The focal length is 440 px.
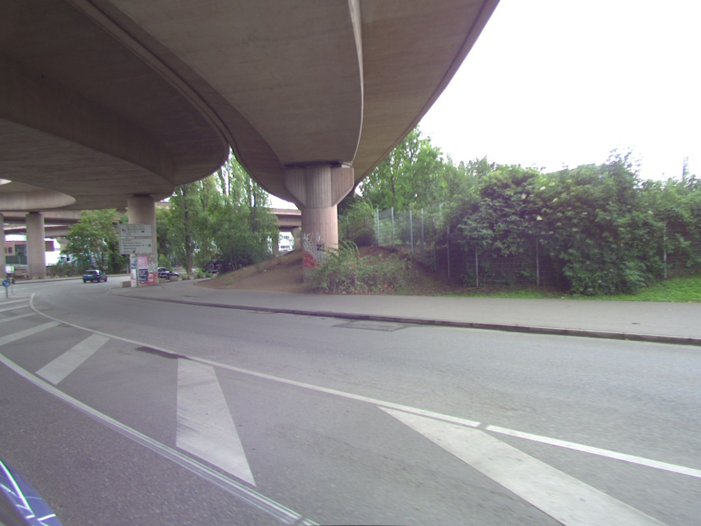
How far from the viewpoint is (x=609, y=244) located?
1303 cm

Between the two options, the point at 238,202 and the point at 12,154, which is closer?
the point at 12,154

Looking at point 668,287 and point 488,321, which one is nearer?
point 488,321

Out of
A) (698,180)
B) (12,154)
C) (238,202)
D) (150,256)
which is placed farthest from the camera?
(238,202)

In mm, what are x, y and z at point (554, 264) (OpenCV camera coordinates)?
(6926, 40, 14730)

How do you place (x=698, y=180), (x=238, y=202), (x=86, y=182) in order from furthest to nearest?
(x=238, y=202), (x=86, y=182), (x=698, y=180)

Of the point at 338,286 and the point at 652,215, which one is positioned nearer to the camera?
the point at 652,215

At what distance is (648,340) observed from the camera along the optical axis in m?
7.83

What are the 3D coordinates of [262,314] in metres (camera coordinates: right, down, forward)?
(-2.87, 1.63, 14.34)

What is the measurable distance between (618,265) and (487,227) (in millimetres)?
4412

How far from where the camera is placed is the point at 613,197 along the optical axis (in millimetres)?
13289

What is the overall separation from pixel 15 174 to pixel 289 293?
48.3 ft

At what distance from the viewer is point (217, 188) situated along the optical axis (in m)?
71.2

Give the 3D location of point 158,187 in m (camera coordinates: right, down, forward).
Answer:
(-13.75, -5.26, 31.57)

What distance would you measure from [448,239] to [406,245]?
7.28 meters

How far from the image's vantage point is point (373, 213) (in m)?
27.8

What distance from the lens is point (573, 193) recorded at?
13.4 metres

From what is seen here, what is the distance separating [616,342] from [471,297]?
728cm

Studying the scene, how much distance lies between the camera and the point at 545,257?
1510 centimetres

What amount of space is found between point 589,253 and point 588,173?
2459mm

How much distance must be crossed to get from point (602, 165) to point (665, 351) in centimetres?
939

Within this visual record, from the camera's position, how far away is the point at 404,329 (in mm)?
10159

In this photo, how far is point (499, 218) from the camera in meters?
16.0
